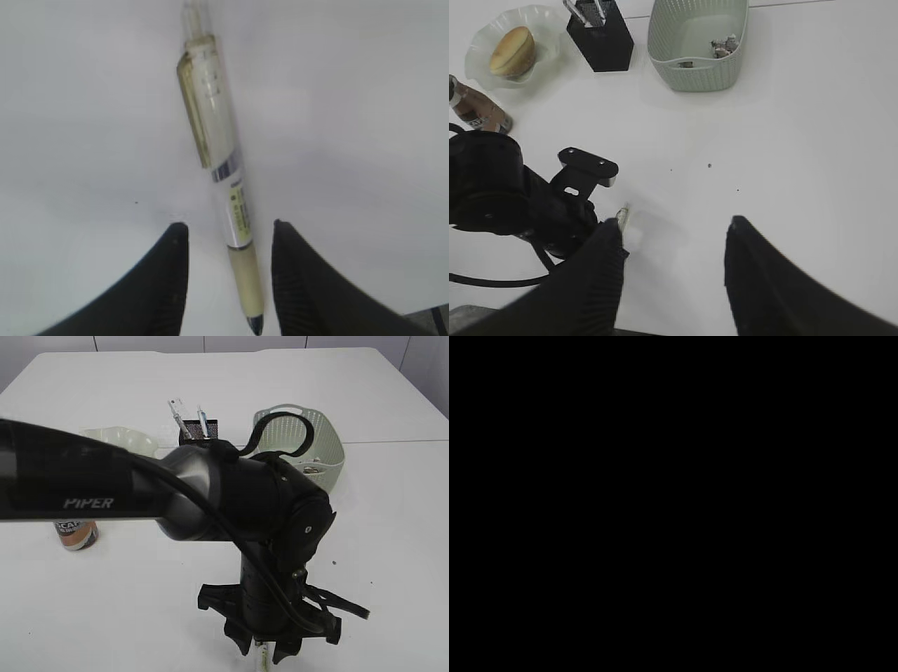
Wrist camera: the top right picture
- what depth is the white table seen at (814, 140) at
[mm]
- 506 millimetres.
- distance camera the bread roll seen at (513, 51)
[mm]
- It's about 672 millimetres away.
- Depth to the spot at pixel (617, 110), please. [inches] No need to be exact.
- I'd say 24 inches.
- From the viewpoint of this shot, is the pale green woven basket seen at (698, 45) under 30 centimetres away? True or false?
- false
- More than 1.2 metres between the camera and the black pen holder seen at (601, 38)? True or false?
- false
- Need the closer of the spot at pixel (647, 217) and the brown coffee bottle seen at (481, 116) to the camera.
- Closer: the spot at pixel (647, 217)
